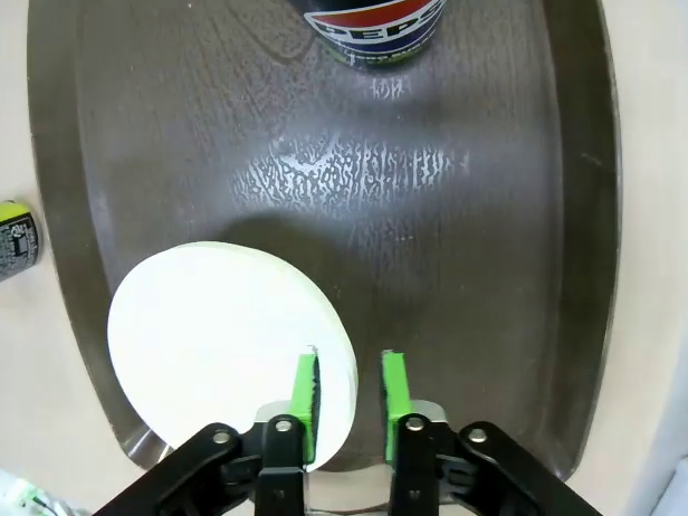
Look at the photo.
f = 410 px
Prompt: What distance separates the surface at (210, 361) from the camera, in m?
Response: ~0.15 m

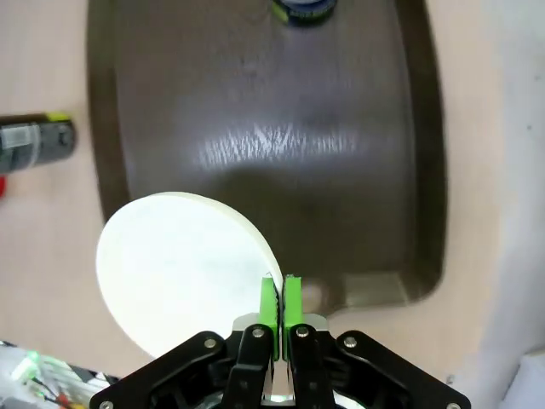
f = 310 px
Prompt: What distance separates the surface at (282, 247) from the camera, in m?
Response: ~0.26 m

